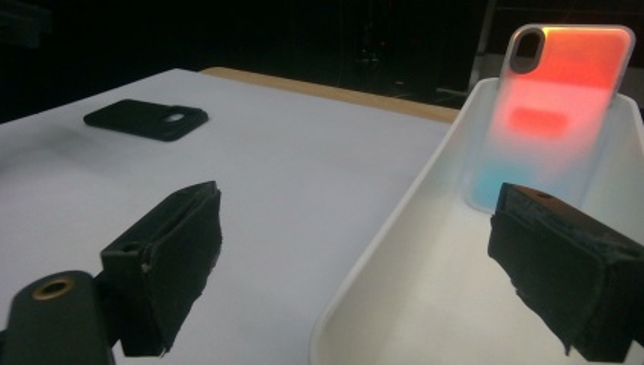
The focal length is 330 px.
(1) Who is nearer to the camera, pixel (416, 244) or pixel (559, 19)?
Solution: pixel (416, 244)
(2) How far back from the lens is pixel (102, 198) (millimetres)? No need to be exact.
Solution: 313
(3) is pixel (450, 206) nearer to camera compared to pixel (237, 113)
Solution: yes
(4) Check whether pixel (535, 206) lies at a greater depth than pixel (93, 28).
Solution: no
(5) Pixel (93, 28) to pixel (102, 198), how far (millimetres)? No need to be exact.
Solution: 983
